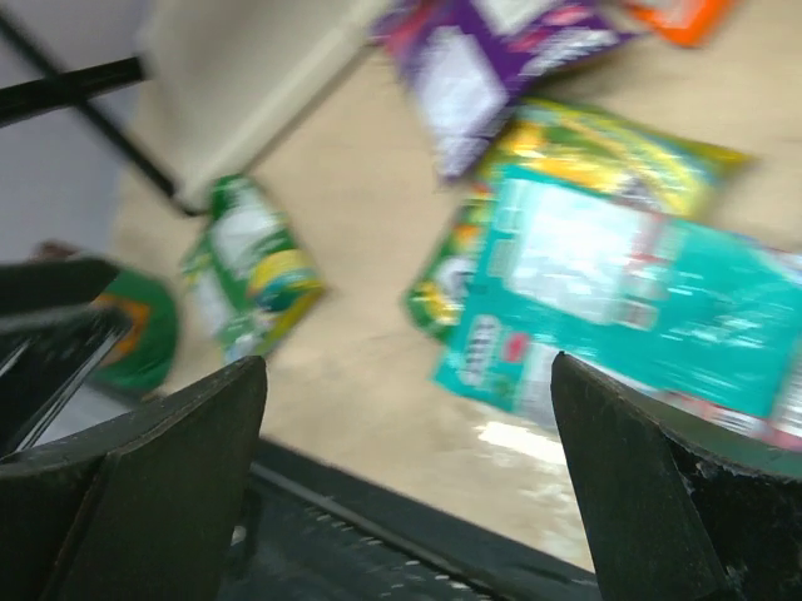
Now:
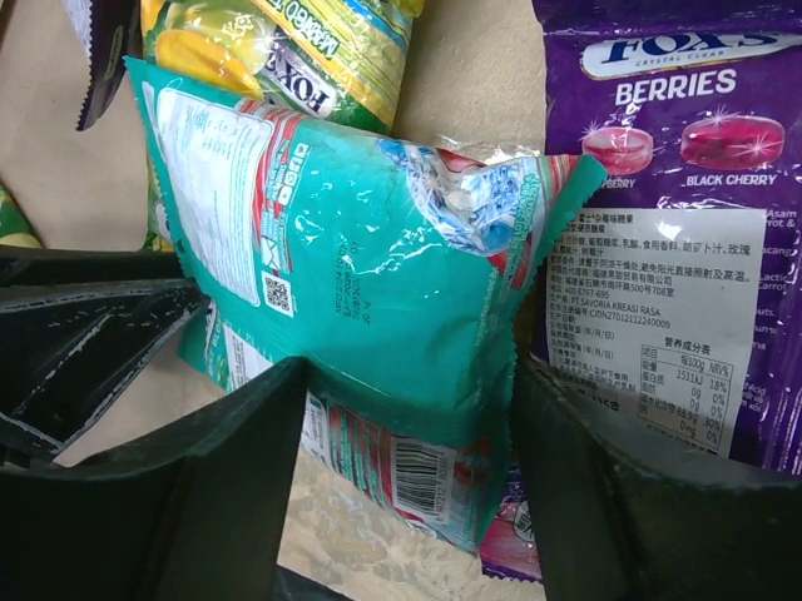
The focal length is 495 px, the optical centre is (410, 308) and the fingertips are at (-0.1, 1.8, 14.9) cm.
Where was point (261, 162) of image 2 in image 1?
[643, 234]
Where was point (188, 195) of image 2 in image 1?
[545, 250]
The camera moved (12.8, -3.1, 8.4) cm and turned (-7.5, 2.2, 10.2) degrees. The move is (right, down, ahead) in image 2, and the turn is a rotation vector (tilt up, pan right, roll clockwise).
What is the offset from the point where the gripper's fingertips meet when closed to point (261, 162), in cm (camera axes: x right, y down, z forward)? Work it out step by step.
In image 1: (643, 234)
Lens distortion: small
Without the rotation = (643, 234) rotated by (7.5, -2.2, -10.2) degrees = (605, 129)
Disparity in x = 605 - 261 = 344 px
Pixels from centre = 605 - 410 = 195 px
Depth = (focal length * move right - pixels from centre * move ahead) / disparity = (495 * 12.8 - 195 * 8.4) / 344 = (6336 - 1638) / 344 = 4698 / 344 = 13.7 cm
Right of the camera = (x - centre x) * depth / focal length = (261 - 410) * 13.7 / 495 = -4.1 cm
Down from the camera = (y - centre y) * depth / focal length = (162 - 308) * 13.7 / 495 = -4.0 cm
From the fingertips = (right, down, depth) - fingertips = (-4.1, -4.0, 13.7) - (-0.1, 1.8, 14.9) = (-4.0, -5.8, -1.2) cm
Would closing now pinch that exact spot? no
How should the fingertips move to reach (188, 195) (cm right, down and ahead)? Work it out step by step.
In image 1: (545, 250)
Lens distortion: small
Without the rotation = (545, 250) rotated by (7.5, -2.2, -10.2) degrees = (510, 162)
Disparity in x = 510 - 188 = 322 px
Pixels from centre = 510 - 410 = 100 px
Depth = (focal length * move right - pixels from centre * move ahead) / disparity = (495 * 12.8 - 100 * 8.4) / 322 = (6336 - 840) / 322 = 5496 / 322 = 17.1 cm
Right of the camera = (x - centre x) * depth / focal length = (188 - 410) * 17.1 / 495 = -7.7 cm
Down from the camera = (y - centre y) * depth / focal length = (195 - 308) * 17.1 / 495 = -3.9 cm
From the fingertips = (right, down, depth) - fingertips = (-7.7, -3.9, 17.1) - (-0.1, 1.8, 14.9) = (-7.6, -5.7, 2.2) cm
Would closing now pinch that exact spot? no
